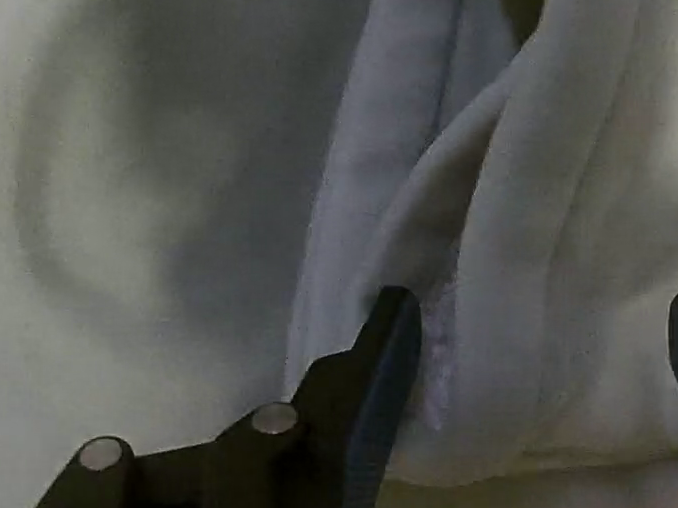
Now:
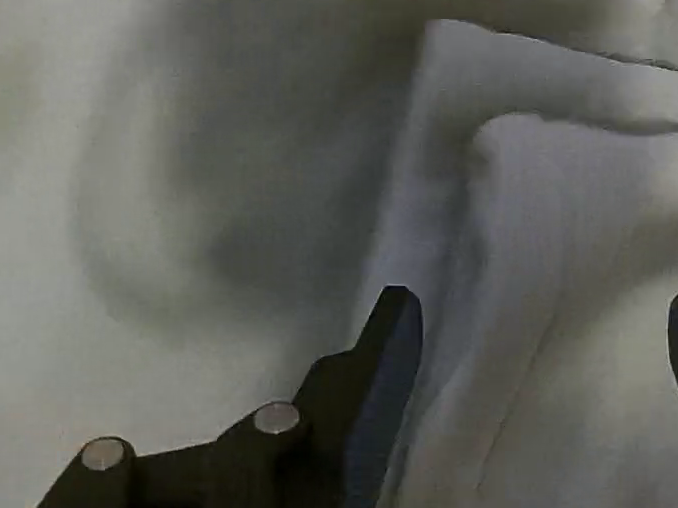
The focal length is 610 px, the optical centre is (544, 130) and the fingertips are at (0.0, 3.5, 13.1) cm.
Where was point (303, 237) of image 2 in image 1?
[275, 18]
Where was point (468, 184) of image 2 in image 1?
out of view
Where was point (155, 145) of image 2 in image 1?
out of view
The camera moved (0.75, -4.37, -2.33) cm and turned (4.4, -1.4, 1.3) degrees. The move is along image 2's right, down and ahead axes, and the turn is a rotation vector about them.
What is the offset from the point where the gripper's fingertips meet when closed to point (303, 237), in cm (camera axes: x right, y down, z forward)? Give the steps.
Match in image 1: (275, 18)
Lens distortion: too large to triangulate
Depth by eye ≈ 15.9 cm
Right of the camera ≈ -6.7 cm
Down from the camera ≈ 3.0 cm
Offset = (right, down, depth) - fingertips = (-6.7, 3.0, 15.9) - (0.0, 3.5, 13.1) = (-6.7, -0.5, 2.8) cm
Between the fingers? no
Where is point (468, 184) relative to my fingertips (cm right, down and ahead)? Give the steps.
Match in image 1: out of view, so can't triangulate
Depth by eye ≈ 16.7 cm
Right of the camera = (x - centre x) × depth / focal length = (468 - 544) × 16.7 / 610 = -2.1 cm
Down from the camera = (y - centre y) × depth / focal length = (184 - 130) × 16.7 / 610 = 1.5 cm
Offset = (right, down, depth) - fingertips = (-2.1, 1.5, 16.7) - (0.0, 3.5, 13.1) = (-2.1, -2.0, 3.6) cm
Between the fingers? no
